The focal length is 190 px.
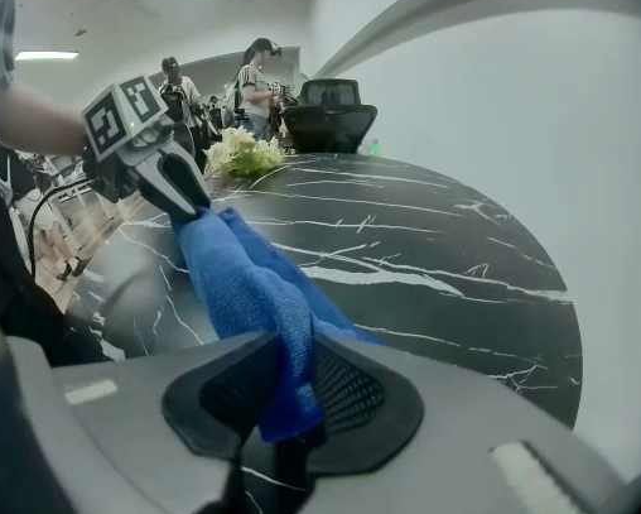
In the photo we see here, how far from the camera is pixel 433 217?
10.98 inches

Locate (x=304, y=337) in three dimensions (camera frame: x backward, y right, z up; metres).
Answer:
(-0.120, -0.010, -0.053)

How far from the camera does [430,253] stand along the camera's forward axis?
0.216 meters

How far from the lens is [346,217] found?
273 millimetres

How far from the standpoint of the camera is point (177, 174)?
0.727 feet

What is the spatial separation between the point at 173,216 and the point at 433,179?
53.4 centimetres

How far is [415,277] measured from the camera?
0.189 metres

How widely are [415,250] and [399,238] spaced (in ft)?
0.092

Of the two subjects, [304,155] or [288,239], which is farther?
[304,155]

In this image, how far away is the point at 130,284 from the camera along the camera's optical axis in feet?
0.543

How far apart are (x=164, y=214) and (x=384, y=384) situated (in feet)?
1.365

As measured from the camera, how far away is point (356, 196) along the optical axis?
32.9cm

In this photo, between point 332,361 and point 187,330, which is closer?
point 332,361

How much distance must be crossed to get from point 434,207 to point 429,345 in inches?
10.02

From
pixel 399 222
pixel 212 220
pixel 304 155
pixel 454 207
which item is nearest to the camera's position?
pixel 212 220

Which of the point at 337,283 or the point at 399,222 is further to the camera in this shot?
the point at 399,222

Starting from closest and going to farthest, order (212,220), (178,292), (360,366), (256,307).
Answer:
(360,366), (256,307), (178,292), (212,220)

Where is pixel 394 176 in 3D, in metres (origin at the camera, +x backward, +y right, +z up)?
(-0.423, 0.180, 0.190)

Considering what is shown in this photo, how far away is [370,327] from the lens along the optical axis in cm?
14.9

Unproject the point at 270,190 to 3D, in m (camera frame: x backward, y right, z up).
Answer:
(-0.357, -0.099, 0.134)

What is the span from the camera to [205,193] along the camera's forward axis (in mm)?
246

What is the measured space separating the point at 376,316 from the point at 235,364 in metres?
0.118

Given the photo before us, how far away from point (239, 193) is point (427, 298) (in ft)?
1.176
